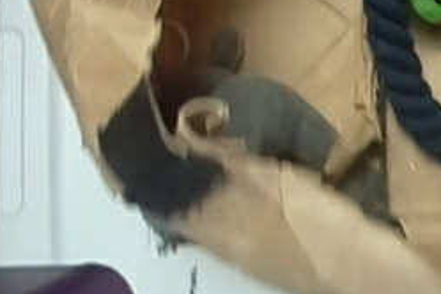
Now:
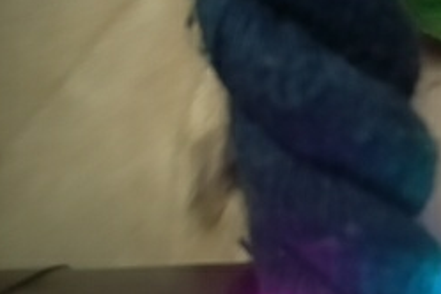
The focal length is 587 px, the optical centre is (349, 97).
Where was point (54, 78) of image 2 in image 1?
[308, 63]
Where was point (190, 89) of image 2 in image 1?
[359, 68]
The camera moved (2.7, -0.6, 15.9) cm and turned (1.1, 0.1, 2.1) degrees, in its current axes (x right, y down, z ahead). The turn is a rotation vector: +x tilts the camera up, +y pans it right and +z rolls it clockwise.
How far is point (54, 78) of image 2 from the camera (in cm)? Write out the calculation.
In image 1: (308, 63)
Lens distortion: too large to triangulate
Estimated depth ~ 8.6 cm
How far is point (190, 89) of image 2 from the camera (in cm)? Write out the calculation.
In image 1: (359, 68)
Lens distortion: small
With the camera's turn undone = (359, 68) rotated by (-1.1, -0.1, -2.1) degrees = (357, 79)
Parallax in x = 357 - 190 = 167 px
Pixels from centre = 357 - 349 = 8 px
Depth = (focal length * move right - pixels from centre * move ahead) / parallax = (587 * 2.7 - 8 * 15.9) / 167 = (1584.9 - 127.2) / 167 = 1457.7 / 167 = 8.7 cm
